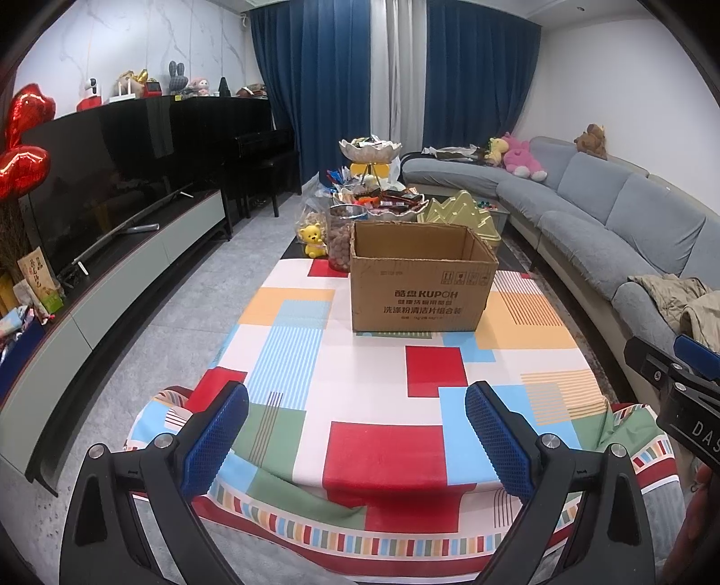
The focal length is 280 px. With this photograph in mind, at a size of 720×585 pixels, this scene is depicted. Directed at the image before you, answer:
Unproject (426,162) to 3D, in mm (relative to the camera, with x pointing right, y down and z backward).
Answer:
(564, -1156, -1972)

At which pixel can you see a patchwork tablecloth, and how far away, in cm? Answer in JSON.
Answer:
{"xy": [382, 378], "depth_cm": 41.2}

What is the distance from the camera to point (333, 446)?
1.060 feet

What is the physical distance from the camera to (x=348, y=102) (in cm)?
219.1

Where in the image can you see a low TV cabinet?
(113, 279)

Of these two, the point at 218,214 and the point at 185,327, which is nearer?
the point at 185,327

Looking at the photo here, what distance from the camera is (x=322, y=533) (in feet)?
0.845

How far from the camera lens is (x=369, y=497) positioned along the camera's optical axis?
0.295 meters

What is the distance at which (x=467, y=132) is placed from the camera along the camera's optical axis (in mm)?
2304

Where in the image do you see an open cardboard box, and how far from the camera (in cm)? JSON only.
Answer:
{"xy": [420, 279], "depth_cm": 41.6}

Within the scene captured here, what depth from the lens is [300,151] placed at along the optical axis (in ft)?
8.285

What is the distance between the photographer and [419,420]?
351 mm

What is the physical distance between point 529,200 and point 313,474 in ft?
5.831

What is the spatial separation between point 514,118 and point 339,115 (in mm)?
1860

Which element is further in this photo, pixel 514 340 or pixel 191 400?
pixel 514 340

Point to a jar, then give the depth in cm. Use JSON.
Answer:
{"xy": [340, 239], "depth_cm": 61.2}

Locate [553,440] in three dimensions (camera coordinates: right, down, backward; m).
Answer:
(0.062, 0.042, -0.063)

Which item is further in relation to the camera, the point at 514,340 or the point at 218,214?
the point at 218,214

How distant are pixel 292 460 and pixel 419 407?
7.41 inches

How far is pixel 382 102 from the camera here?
7.153 feet

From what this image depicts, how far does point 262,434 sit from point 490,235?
0.627 metres
